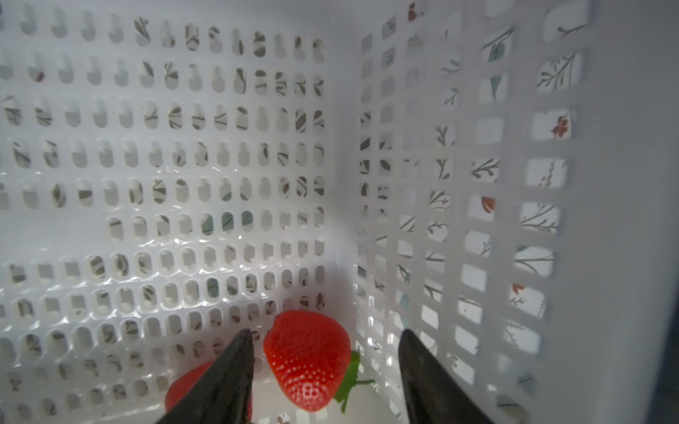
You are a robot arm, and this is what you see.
> Q: distance between the surface at <52, 260> and the strawberry @ <307, 359>? (in centimeters) A rough figure will do. Format: JSON
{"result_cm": 12}
> Report the point-to-point distance between the surface at <364, 71> and the surface at <130, 119>. (in centimeters) A rough figure will do. Format: JSON
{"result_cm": 11}
> Compute the depth of the strawberry @ <307, 359> in camera coordinates. (in centimeters) A rough figure will do. Format: JSON
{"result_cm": 11}
> From the surface at <313, 309>, how far is the surface at <164, 302>? (in centimeters) A rough figure will do. Format: JSON
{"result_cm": 8}
> Let me know the depth of the surface at <89, 200>. (in centimeters) A rough figure will do. Format: JSON
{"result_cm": 10}
> Roughly how much farther back than the surface at <217, 79> is the surface at <313, 309>? (in centimeters) A rough figure will do. Format: JSON
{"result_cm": 3}
> Quick one: depth of the surface at <52, 260>? (in centimeters) A rough figure will do. Format: JSON
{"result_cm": 10}
